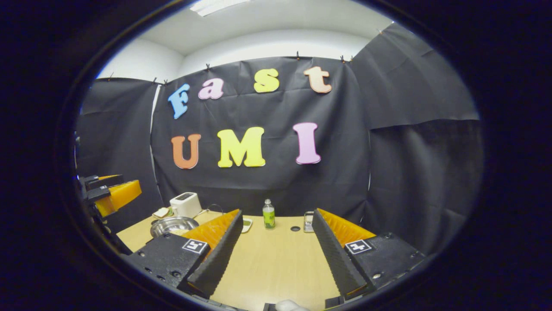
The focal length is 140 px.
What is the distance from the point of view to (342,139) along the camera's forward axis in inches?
34.04

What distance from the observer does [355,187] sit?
850 mm

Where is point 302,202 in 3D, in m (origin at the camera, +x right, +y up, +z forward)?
(0.175, -0.349, 0.913)

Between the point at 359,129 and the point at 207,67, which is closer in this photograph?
the point at 359,129

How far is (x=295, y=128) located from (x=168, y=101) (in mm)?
1285

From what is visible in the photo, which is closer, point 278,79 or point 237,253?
point 237,253

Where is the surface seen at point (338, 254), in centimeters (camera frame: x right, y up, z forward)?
(4.1, -7.1, 6.3)

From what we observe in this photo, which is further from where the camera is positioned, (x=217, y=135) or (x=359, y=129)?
(x=217, y=135)

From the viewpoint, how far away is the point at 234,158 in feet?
3.133

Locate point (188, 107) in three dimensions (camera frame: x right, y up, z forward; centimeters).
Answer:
(-77.5, 50.5, 94.4)

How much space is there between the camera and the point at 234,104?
3.141 feet

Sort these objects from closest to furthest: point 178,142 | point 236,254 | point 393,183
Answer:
point 236,254 → point 393,183 → point 178,142

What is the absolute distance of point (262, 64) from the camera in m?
0.926

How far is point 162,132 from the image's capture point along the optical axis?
0.950m

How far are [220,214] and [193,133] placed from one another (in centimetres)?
72.7

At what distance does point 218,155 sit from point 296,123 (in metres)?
0.616

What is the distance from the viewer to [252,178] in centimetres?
94.6

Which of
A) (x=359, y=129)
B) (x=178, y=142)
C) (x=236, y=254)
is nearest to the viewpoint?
(x=236, y=254)

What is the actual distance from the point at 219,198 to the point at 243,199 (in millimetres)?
191

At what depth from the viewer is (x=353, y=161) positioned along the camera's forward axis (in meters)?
0.850

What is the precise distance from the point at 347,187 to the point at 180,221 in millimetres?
1062

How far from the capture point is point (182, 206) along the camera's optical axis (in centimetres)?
64.7

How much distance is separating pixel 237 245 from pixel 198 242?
0.629 metres
